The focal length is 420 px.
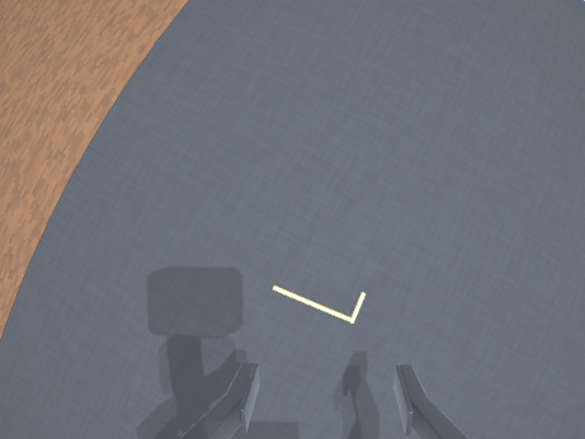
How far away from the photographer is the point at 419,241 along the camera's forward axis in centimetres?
26.1

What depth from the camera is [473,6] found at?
292mm

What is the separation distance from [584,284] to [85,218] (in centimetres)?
36.1

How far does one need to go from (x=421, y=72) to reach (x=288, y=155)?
11.5cm

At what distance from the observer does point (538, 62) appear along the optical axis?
0.285 m

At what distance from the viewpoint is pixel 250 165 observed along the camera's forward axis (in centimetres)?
26.9

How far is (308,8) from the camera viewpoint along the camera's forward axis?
289 millimetres

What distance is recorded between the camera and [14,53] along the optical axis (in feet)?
4.058

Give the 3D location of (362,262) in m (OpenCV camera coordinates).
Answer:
(0.044, 0.027, 0.259)

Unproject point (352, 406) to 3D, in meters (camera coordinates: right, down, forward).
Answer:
(0.036, 0.118, 0.244)

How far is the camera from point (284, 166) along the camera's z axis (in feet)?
0.881

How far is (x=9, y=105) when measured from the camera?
1203 millimetres

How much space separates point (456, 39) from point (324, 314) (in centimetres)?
22.6
